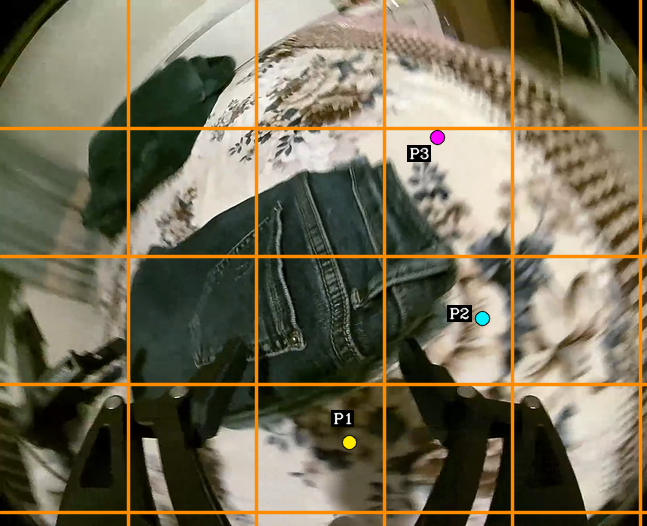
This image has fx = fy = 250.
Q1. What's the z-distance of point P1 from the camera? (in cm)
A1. ~30.0 centimetres

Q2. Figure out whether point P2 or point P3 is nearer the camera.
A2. point P2

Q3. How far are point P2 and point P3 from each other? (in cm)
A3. ~29.2 centimetres

